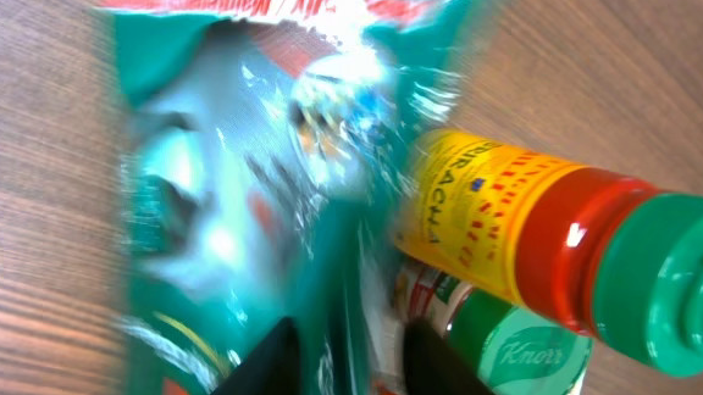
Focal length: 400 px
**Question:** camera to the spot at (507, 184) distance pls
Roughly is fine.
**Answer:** 11 cm.

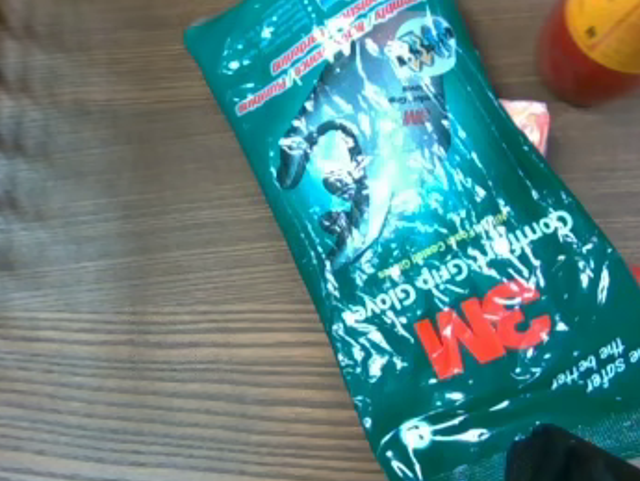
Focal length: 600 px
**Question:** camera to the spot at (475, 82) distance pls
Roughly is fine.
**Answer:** 30 cm.

